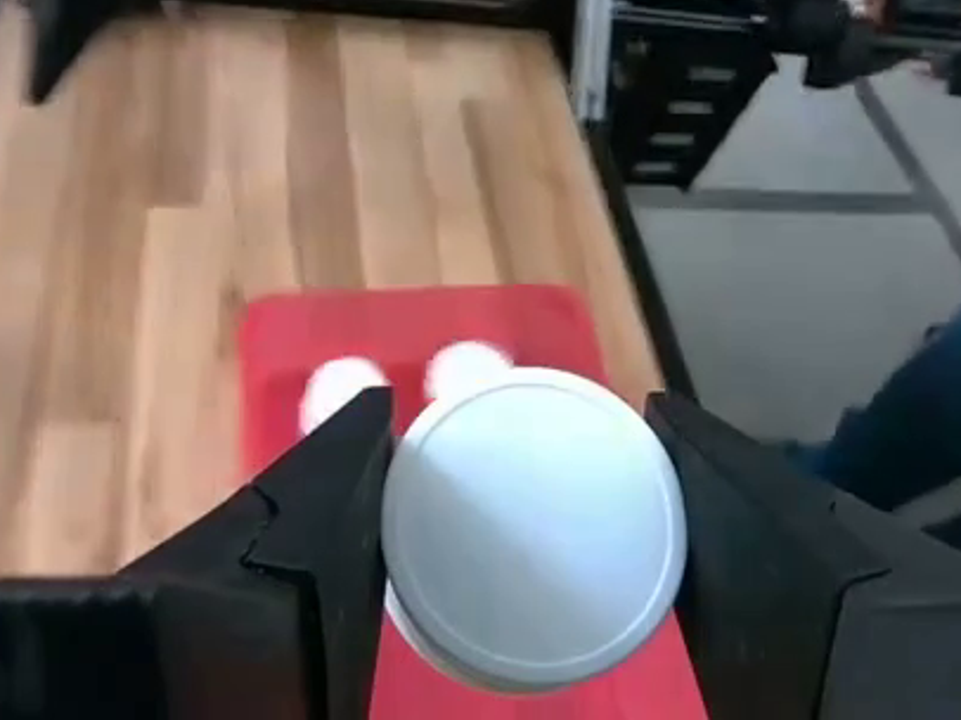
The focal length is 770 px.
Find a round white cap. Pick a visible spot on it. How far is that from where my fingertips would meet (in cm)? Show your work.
Where the fingertips would meet: at (533, 435), depth ~ 11.0 cm
Round white cap: at (533, 526), depth ~ 8.6 cm
Ahead = object depth - fingertip depth = 8.6 - 11.0 = -2.4 cm
Right of the fingertips ~ -0.2 cm
Down from the fingertips ~ 0.6 cm
Total distance = sqrt(ahead**2 + right**2 + down**2) = sqrt((-2.4)**2 + (-0.2)**2 + 0.6**2) = 2.5 cm
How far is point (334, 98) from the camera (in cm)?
56.6
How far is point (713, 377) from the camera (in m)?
1.554
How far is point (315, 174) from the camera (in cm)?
52.4
